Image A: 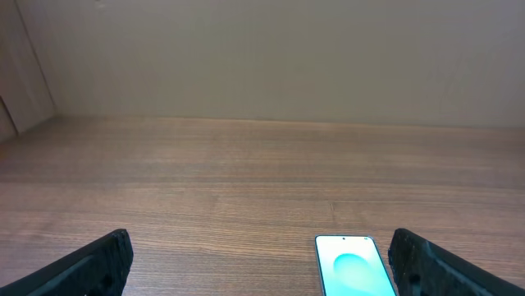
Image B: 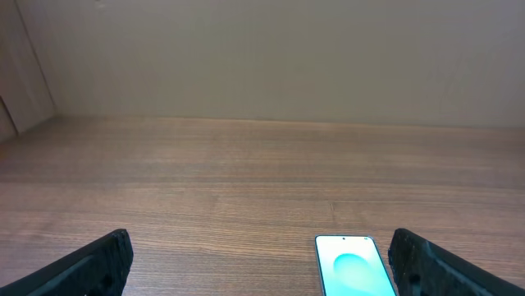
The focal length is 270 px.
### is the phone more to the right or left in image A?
right

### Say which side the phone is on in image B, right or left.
right

